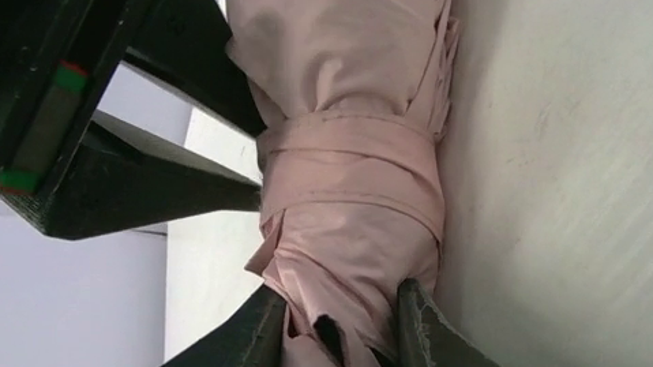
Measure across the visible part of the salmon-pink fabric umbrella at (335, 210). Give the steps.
True span ≈ 4.4 cm
Endpoints: (261, 215), (444, 205)
Apparent span = √((444 - 261)² + (215 - 205)²) = 183 px
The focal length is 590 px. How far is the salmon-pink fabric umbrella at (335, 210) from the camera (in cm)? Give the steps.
Depth = focal length · true span / apparent span = 590 · 4.4 / 183 = 14.2 cm
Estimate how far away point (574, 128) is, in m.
0.118
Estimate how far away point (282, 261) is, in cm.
12.6
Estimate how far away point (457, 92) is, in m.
0.162
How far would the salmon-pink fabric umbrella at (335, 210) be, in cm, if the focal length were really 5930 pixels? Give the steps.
Depth = focal length · true span / apparent span = 5930 · 4.4 / 183 = 142.6 cm
